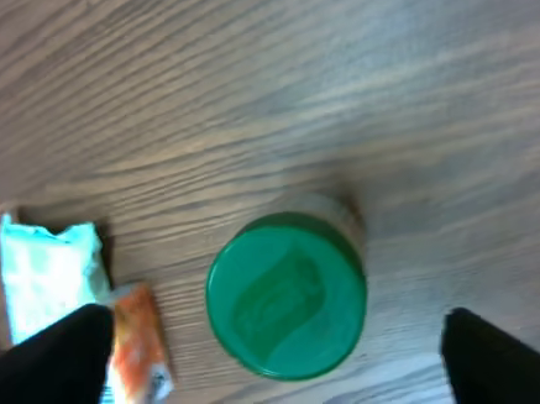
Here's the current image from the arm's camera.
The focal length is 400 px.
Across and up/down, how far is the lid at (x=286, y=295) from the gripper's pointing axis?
0.2 cm right, 2.1 cm down.

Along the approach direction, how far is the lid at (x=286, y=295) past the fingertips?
Roughly 3.5 cm.

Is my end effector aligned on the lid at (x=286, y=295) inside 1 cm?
no

